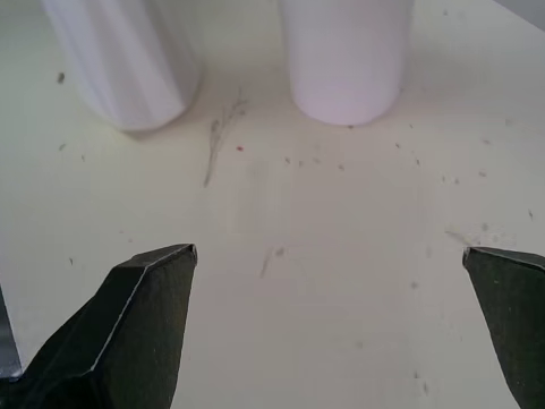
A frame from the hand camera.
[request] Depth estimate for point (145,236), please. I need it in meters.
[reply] 0.255
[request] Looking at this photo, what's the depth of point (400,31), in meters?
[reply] 0.242
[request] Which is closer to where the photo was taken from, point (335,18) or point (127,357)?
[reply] point (127,357)
